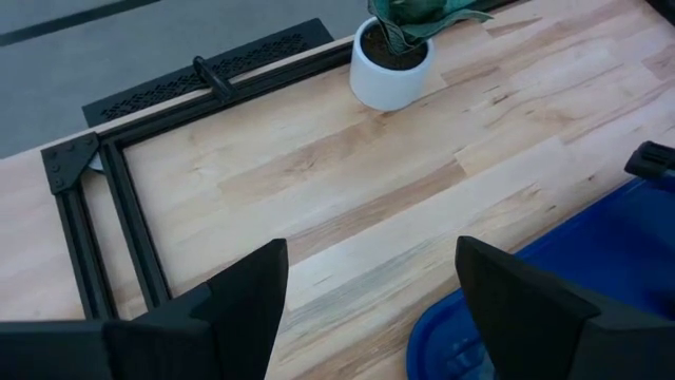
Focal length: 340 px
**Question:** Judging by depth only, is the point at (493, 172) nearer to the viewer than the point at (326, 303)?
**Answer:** No.

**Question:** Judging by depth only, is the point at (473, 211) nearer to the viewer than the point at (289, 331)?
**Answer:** No.

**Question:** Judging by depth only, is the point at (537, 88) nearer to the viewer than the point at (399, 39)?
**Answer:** No.

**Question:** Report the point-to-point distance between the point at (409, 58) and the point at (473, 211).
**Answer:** Best guess: 0.203 meters.

